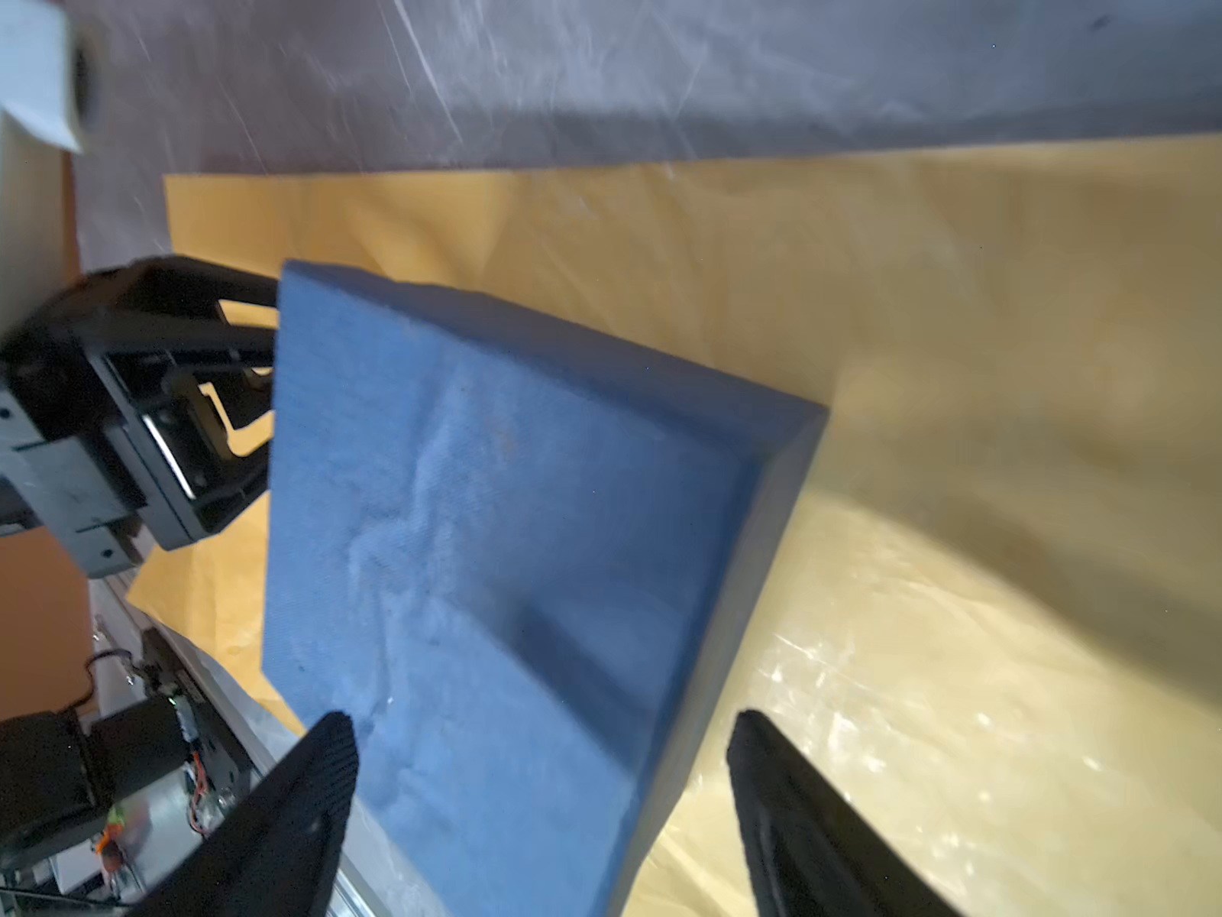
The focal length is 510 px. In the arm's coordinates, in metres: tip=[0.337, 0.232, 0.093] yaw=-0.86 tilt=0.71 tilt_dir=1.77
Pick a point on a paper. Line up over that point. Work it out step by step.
Paper: pixel (1016, 641)
Where the gripper would land: (579, 707)
Gap right in the picture ≈ 0.073 m
Gap up in the picture ≈ 0.008 m
Picture right, in the arm's axes = (cos(yaw), sin(yaw)) = (cos(-0.86), sin(-0.86)) = (0.652, -0.758)
Picture up, in the arm's axes = (-sin(yaw), cos(yaw)) = (0.758, 0.652)
Move = gap right · picture right + gap up · picture up = 0.073 · (0.652, -0.758) + 0.008 · (0.758, 0.652) = (0.054, -0.050) m
Target = tip + move = (0.337, 0.232) + (0.054, -0.050) = (0.391, 0.182) m
Length of the move = √(0.054² + (-0.050)²) = 0.074 m
Lined up to begin with (within 0.02 m)? 0.074 ≥ 0.02, so no
